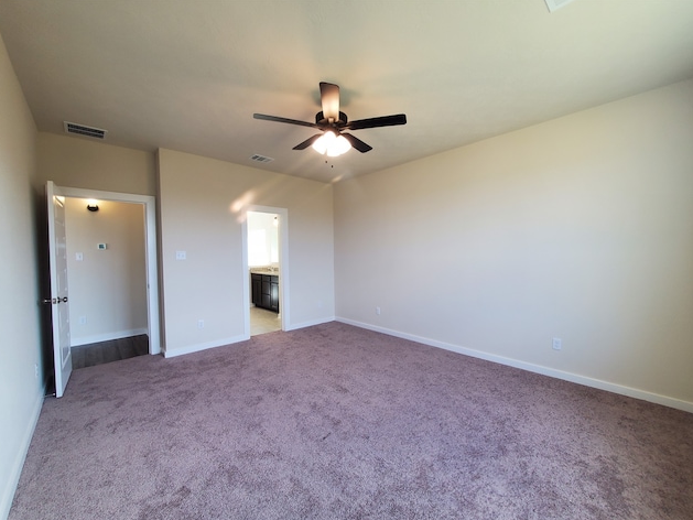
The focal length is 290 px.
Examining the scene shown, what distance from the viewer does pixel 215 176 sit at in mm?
4192

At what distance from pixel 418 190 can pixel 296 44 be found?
9.12ft

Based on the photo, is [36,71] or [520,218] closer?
[36,71]

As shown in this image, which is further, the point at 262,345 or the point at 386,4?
the point at 262,345

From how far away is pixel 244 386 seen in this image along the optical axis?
2983mm

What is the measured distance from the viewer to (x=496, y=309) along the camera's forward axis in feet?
11.6

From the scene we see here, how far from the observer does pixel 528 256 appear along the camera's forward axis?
3273 mm

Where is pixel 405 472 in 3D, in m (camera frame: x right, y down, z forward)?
(0.37, 1.33, 1.81)

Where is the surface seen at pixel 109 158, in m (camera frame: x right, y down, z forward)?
(-2.97, -1.28, 3.61)

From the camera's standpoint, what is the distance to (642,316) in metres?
2.62

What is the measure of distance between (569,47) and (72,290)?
6361 mm

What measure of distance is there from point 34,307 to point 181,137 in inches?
87.2

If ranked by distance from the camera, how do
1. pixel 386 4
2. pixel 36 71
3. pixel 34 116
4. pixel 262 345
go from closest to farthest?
pixel 386 4 < pixel 36 71 < pixel 34 116 < pixel 262 345

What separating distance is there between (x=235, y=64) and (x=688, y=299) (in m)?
4.07

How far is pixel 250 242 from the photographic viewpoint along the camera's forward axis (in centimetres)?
805

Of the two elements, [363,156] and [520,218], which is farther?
[363,156]

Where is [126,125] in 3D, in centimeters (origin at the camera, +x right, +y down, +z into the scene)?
(-233, -142, 304)

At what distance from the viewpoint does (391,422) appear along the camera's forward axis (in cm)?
234

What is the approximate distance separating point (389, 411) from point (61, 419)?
274cm

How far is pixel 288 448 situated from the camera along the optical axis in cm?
203

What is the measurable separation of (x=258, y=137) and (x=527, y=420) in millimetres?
3830

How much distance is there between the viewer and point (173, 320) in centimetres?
383

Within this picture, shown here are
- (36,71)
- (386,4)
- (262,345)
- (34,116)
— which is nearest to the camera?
(386,4)
